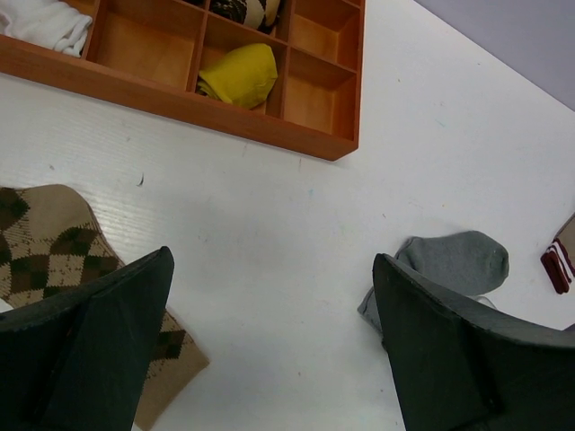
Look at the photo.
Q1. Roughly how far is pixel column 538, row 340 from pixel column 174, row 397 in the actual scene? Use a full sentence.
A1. A string stretched from pixel column 538, row 340 to pixel column 174, row 397 would measure 30.3 centimetres.

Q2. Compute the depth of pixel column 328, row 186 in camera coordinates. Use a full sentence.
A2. The distance from the camera to pixel column 328, row 186 is 40.4 centimetres.

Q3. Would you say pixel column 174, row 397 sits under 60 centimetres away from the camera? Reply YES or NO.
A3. YES

